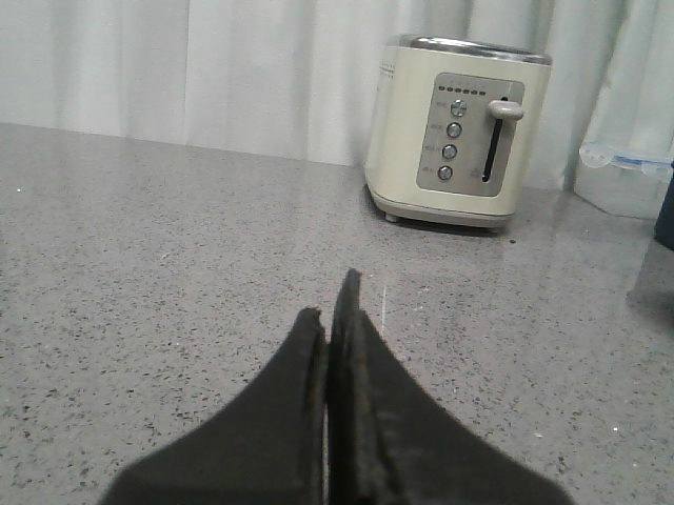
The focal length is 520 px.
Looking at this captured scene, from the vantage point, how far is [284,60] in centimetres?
72.3

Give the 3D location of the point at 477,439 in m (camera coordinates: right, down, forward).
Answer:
(0.019, 0.028, 0.070)

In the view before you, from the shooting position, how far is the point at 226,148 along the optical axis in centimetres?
76.0

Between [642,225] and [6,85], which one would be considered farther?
[6,85]

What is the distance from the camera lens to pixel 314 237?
469 millimetres

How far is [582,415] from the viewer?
0.270m

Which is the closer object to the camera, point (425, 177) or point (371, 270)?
point (371, 270)

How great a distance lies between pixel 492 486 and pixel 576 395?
0.866ft

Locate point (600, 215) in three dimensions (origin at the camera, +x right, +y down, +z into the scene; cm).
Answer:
(33.9, -1.8, 67.1)

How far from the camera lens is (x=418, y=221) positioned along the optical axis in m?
0.550

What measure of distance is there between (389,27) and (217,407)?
2.018 ft

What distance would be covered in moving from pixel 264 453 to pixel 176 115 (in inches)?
29.17

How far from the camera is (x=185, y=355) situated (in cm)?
27.7

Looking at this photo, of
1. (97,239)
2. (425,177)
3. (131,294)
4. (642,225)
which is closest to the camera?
(131,294)

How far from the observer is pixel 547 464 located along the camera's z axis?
0.766 ft

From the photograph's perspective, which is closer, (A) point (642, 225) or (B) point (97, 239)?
(B) point (97, 239)

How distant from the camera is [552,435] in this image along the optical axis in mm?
252

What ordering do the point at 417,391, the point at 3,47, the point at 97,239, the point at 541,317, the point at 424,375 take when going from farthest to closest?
the point at 3,47 → the point at 97,239 → the point at 541,317 → the point at 424,375 → the point at 417,391

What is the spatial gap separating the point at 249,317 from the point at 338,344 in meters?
0.218

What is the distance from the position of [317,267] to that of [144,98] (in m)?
0.472

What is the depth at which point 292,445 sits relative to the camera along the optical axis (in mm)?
65

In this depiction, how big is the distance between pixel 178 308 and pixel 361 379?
25.9 cm

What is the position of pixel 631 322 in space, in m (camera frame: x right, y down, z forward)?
(0.215, 0.068, 0.381)
